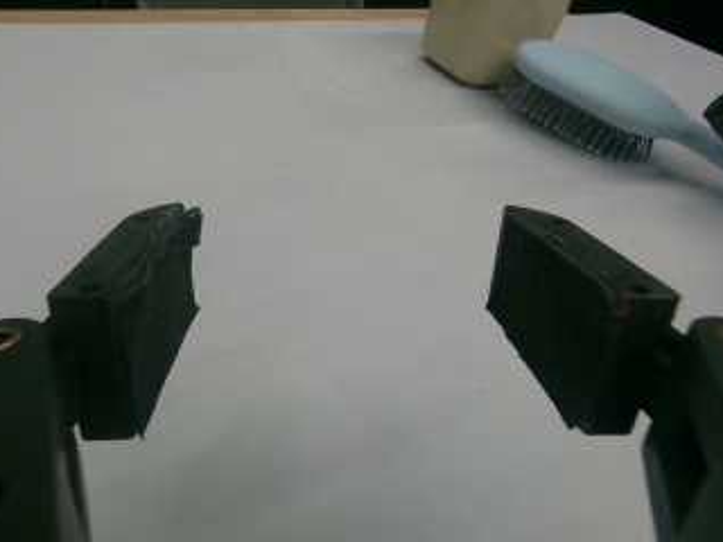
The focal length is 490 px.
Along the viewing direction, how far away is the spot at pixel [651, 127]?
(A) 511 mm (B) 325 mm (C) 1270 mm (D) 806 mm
(B) 325 mm
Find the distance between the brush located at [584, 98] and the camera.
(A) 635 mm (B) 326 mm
(B) 326 mm
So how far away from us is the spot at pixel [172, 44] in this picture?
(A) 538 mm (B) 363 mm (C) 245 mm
(B) 363 mm
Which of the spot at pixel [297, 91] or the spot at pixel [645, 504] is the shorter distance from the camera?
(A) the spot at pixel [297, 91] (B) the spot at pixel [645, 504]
(B) the spot at pixel [645, 504]
